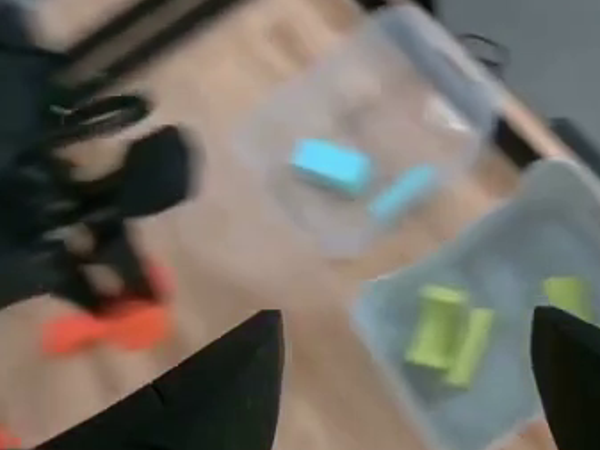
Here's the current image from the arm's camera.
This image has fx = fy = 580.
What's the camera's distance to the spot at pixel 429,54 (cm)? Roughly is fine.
53cm.
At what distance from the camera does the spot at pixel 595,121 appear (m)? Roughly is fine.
1.41m.
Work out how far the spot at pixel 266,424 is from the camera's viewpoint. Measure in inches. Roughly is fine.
4in.
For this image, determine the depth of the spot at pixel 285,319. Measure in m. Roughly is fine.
0.50m.
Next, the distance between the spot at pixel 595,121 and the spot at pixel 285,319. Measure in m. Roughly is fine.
1.24m.
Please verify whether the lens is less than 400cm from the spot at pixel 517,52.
Yes.
